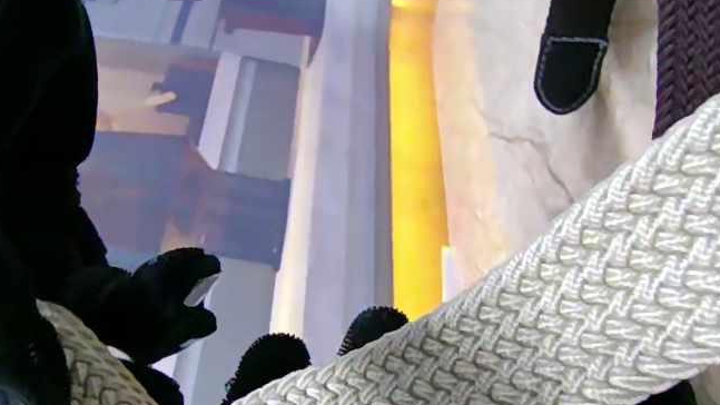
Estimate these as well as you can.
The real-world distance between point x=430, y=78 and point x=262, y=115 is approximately 0.232 metres.
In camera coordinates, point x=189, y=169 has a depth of 0.639 metres.
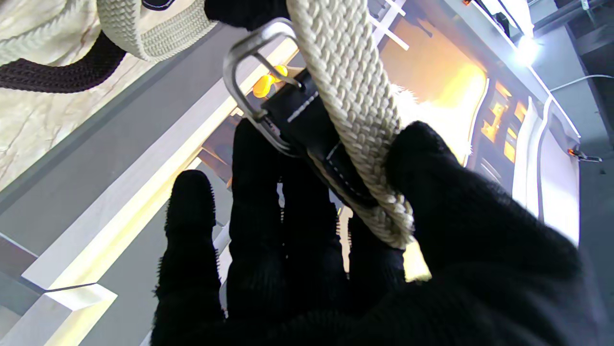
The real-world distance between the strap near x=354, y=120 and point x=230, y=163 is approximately 0.362 metres.
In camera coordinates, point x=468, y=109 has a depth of 0.747 metres.
